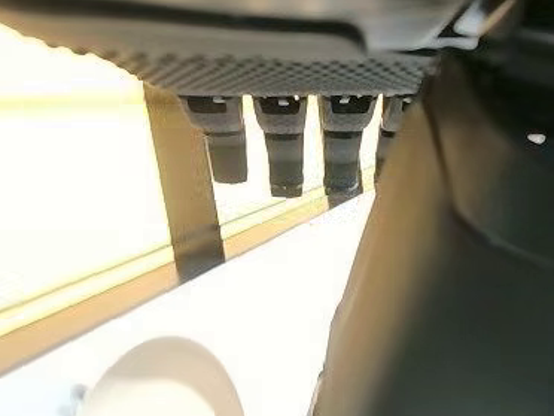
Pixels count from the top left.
the surface at (365, 49) depth (from camera) (cm): 6
the surface at (402, 379) depth (from camera) (cm): 6
the surface at (398, 146) depth (from camera) (cm): 6
the surface at (429, 351) depth (from camera) (cm): 6
the surface at (431, 97) depth (from camera) (cm): 6
the surface at (291, 255) depth (from camera) (cm): 78
